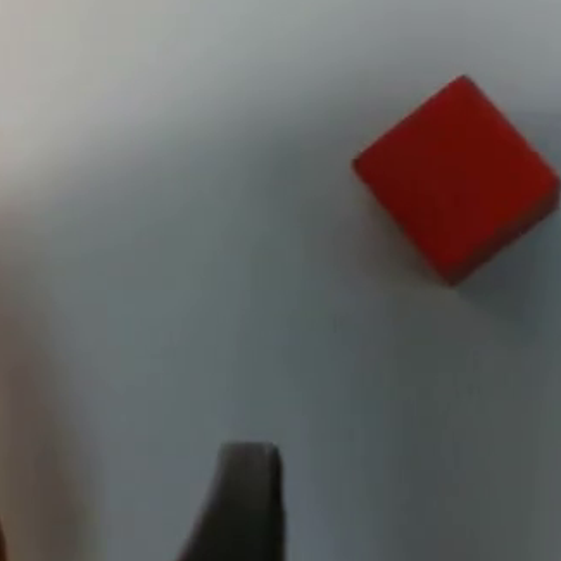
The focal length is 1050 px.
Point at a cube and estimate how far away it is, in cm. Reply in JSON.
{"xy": [458, 175], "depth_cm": 34.1}
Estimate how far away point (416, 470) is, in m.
0.379
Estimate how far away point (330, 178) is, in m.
0.407
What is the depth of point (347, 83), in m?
0.411
